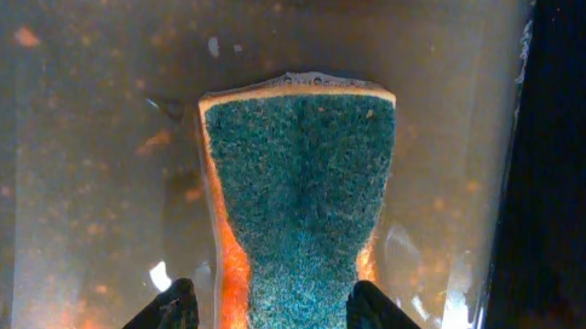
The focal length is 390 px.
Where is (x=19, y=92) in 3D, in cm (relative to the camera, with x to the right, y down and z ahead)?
(-8.2, -2.2, 11.2)

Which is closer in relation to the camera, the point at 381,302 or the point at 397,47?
the point at 381,302

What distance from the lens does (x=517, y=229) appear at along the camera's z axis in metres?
0.132

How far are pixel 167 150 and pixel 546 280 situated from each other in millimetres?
122

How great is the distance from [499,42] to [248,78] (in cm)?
8.1

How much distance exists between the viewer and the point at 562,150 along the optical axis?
0.118 metres

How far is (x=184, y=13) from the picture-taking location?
11.6 centimetres

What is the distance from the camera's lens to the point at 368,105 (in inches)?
3.93

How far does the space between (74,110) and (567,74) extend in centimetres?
14.6

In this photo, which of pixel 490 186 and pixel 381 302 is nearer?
pixel 381 302

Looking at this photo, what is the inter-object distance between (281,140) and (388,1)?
0.198 feet

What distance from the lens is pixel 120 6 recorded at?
4.45 inches

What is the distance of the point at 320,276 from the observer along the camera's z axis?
0.348 feet

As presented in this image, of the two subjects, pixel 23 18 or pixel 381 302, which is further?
pixel 23 18

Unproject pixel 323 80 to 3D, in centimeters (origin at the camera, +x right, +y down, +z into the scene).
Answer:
(0.9, -2.5, 11.9)

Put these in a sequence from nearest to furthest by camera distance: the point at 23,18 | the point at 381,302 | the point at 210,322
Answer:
the point at 381,302
the point at 23,18
the point at 210,322

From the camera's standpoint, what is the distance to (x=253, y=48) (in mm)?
120

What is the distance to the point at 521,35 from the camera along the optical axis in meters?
0.129

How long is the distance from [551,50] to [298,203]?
0.091 meters

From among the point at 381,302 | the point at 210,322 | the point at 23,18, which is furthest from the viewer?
the point at 210,322

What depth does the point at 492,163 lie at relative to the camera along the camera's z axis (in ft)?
0.442

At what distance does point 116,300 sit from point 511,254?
13.1cm

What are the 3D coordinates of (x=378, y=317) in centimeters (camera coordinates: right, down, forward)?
(1.6, 2.9, 7.6)
